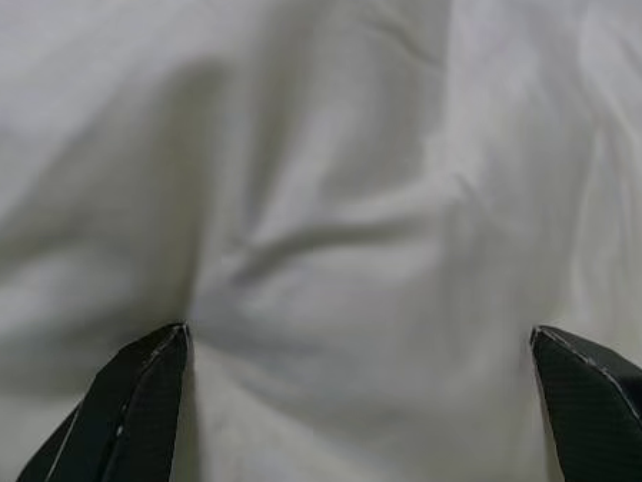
> Does the spot at 499,185 appear deeper in the image than the spot at 169,398? Write 1 for yes and 0 for no.
1
> From the spot at 499,385, how far is the spot at 90,32 (millimetres)? Answer in a sentence.
The spot at 499,385 and the spot at 90,32 are 95 millimetres apart.
> In terms of distance to the camera, which is greater: the spot at 133,379 or the spot at 499,385? Answer in a sentence.
Of the two, the spot at 133,379 and the spot at 499,385, the farther is the spot at 499,385.
> Report the depth value at the spot at 90,32. [millimetres] Answer in a sentence.
From where the picture was taken, the spot at 90,32 is about 94 millimetres away.
> How far does the camera sit from the spot at 188,241 (millimetres)? Answer in a sentence.
In this image, the depth of the spot at 188,241 is roughly 98 millimetres.
> What's the length of the vector from the spot at 412,218 to the spot at 499,185 (millimetres)? Answer in a sentence.
distance from the spot at 412,218 to the spot at 499,185 is roughly 22 millimetres
